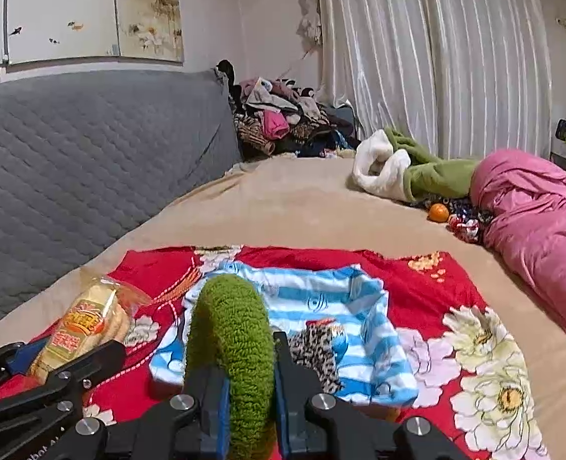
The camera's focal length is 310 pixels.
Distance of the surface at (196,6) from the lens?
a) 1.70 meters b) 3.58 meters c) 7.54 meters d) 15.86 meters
a
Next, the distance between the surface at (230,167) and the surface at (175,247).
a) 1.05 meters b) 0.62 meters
a
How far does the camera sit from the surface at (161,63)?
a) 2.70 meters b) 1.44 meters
b
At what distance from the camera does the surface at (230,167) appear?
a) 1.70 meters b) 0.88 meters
a
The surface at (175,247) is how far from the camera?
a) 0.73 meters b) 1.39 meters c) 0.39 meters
a
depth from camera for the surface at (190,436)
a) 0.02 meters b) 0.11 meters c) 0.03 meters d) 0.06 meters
d
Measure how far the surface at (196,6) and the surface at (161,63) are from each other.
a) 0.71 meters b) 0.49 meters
a
